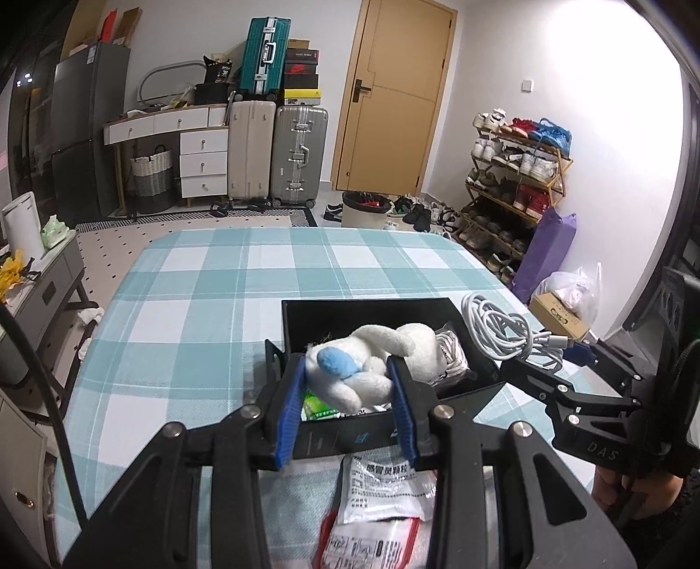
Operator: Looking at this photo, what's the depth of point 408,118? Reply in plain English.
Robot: In camera coordinates, point 408,118 has a depth of 6.8 ft.
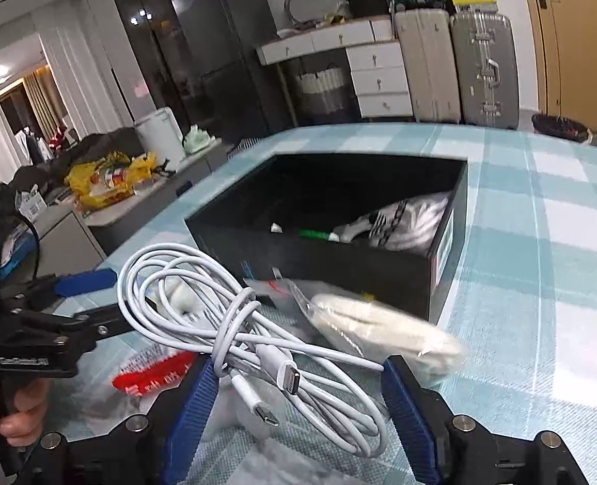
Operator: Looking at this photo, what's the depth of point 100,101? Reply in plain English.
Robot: In camera coordinates, point 100,101 has a depth of 9.2 ft.
